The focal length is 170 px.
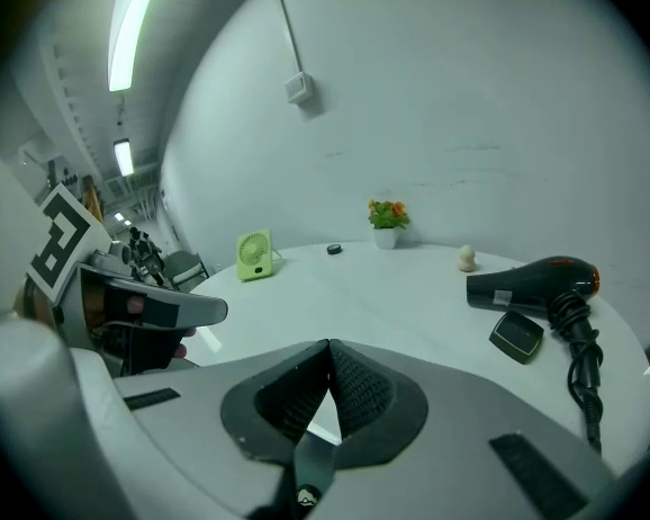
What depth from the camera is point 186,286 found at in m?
2.170

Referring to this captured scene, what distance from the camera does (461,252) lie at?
11.98 inches

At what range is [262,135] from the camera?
65.0 centimetres

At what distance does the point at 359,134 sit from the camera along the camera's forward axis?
1.459ft

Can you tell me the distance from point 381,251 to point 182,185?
2365 millimetres

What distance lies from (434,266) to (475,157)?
0.302 meters

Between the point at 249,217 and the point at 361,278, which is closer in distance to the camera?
the point at 361,278

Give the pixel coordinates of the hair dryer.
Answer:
[534, 285]

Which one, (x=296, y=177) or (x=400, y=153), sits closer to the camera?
(x=400, y=153)

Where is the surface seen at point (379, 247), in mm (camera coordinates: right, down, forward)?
(173, -41, 523)

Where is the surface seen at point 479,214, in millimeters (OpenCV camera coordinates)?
(412, -123, 349)

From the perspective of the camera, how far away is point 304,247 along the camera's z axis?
714 millimetres

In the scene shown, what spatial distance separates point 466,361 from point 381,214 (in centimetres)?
38.9

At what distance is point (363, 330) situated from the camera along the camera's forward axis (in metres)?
0.263

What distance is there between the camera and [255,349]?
27.4 cm

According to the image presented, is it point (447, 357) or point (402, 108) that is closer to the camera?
point (447, 357)

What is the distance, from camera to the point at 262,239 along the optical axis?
565 mm

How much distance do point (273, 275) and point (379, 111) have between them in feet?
1.931
